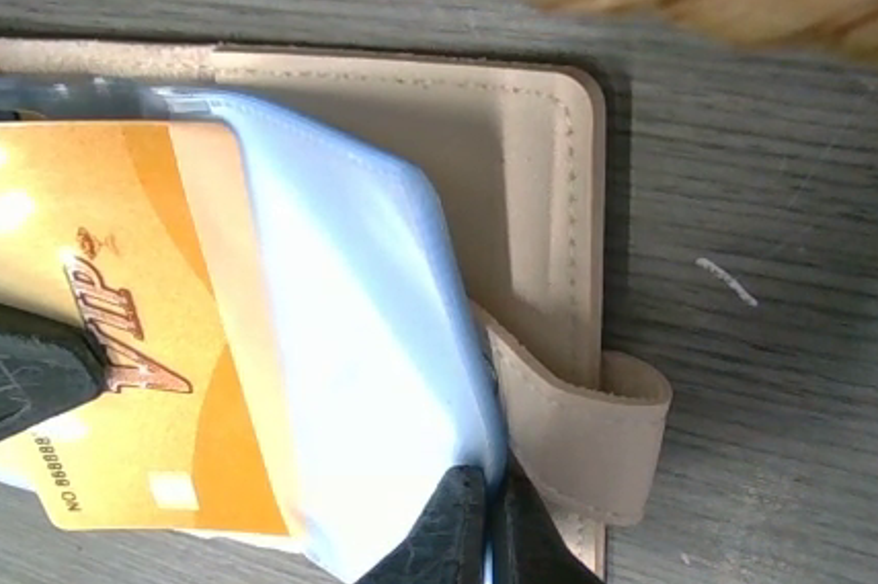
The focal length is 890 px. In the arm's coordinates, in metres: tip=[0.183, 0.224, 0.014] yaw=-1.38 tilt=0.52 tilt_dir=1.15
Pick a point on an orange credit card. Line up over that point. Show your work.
Orange credit card: at (40, 203)
Going straight down, the gripper lands at: (502, 479)
Gap right in the picture ≈ -0.070 m
Gap up in the picture ≈ 0.046 m
Picture right, in the arm's axes = (cos(yaw), sin(yaw)) = (cos(-1.38), sin(-1.38)) = (0.190, -0.982)
Picture up, in the arm's axes = (-sin(yaw), cos(yaw)) = (0.982, 0.190)
Move = gap right × picture right + gap up × picture up = -0.070 × (0.190, -0.982) + 0.046 × (0.982, 0.190) = (0.032, 0.077) m
Target = tip + move = (0.183, 0.224) + (0.032, 0.077) = (0.215, 0.301) m
Length of the move = √(0.032² + 0.077²) = 0.083 m
Lined up before the move (within 0.02 m)? 0.083 ≥ 0.02, so no
